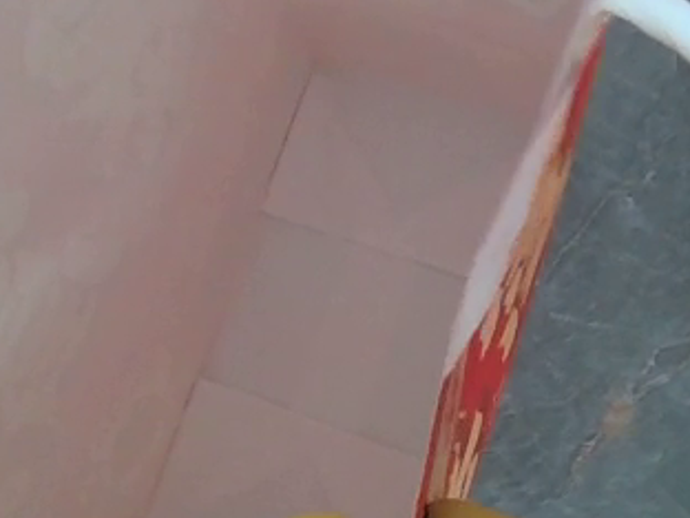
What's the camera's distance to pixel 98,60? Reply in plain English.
Pixel 98,60 sits 8.1 inches from the camera.
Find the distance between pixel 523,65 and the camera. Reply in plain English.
The range from the camera to pixel 523,65 is 11.4 inches.
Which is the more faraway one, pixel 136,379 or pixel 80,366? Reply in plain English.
As for pixel 136,379 and pixel 80,366, the farther away is pixel 136,379.
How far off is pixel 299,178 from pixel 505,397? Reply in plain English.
Measured in 3D, the distance from pixel 505,397 to pixel 299,178 is 4.8 inches.
